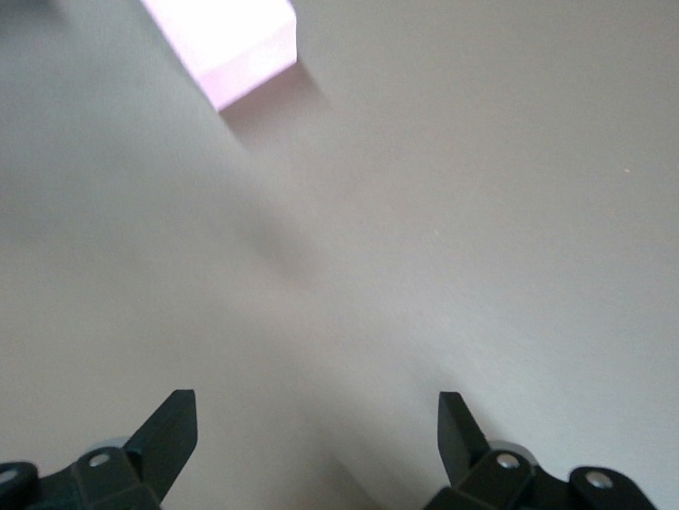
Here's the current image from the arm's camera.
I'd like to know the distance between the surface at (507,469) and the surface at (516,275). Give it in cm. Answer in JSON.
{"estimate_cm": 22.0}
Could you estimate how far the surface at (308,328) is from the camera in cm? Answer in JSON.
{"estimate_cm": 28.8}
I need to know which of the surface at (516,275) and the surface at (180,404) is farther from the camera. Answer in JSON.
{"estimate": "surface at (516,275)"}
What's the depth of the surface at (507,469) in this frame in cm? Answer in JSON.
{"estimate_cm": 10.0}
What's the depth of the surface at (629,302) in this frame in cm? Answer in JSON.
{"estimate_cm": 30.9}
